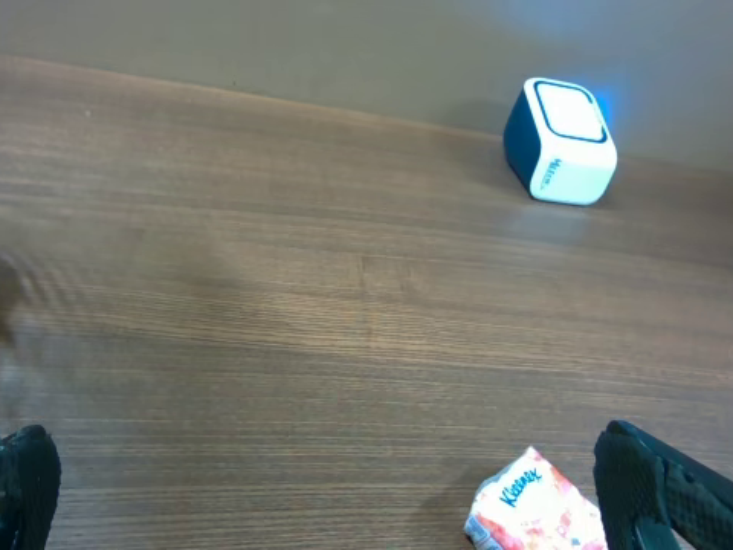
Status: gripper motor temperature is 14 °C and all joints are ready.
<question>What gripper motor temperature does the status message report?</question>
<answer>14 °C</answer>
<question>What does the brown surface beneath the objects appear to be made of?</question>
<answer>Wood or wood-effect laminate</answer>
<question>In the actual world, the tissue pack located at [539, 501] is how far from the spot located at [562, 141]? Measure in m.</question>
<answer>0.378 m</answer>
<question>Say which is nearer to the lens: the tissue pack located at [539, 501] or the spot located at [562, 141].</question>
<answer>the tissue pack</answer>
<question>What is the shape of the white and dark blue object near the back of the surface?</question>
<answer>It is roughly a cube with rounded edges and corners.</answer>
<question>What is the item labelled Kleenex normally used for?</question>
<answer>It is normally used for wiping the nose, face or hands.</answer>
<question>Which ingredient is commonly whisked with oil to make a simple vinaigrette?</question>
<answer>Vinegar</answer>
